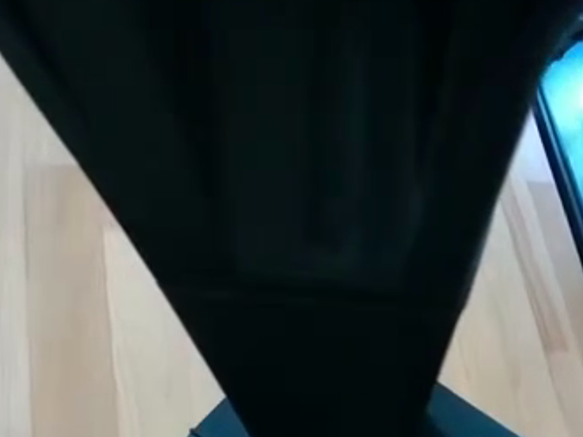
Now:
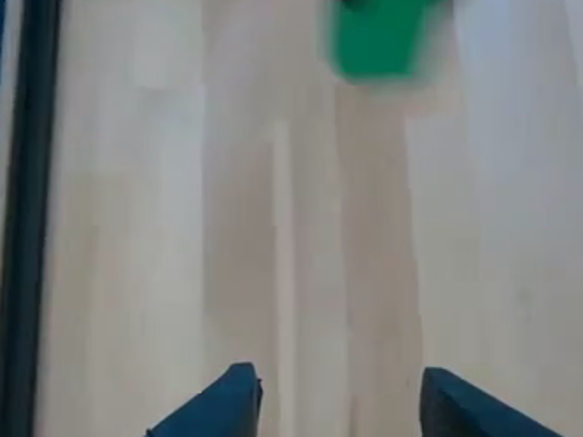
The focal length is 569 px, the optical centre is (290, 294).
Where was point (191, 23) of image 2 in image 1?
out of view
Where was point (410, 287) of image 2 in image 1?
[101, 435]
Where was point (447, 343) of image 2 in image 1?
out of view
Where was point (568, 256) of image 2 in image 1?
hidden
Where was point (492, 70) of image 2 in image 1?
hidden
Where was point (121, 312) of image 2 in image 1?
out of view
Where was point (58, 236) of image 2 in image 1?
out of view
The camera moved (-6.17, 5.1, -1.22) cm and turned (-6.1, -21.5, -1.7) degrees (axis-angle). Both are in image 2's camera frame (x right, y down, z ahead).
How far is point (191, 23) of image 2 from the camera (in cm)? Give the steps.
In image 1: out of view, so can't triangulate
Estimated depth ≈ 42.2 cm
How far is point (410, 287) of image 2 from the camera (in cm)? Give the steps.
In image 1: (101, 435)
Lens distortion: small
Corrected for the turn = (101, 435) rotated by (6.1, 21.5, 1.7) degrees = (320, 364)
Disparity in x = 320 − 410 = -90 px
Pixels from centre = 320 − 290 = 30 px
Depth = (focal length × move right − pixels from centre × move ahead) ÷ disparity = (569 × (-6.17) − 30 × (-1.22)) ÷ (-90) = (-3510.73 − (-36.6)) ÷ (-90) = -3474.13 ÷ (-90) = 38.6 cm
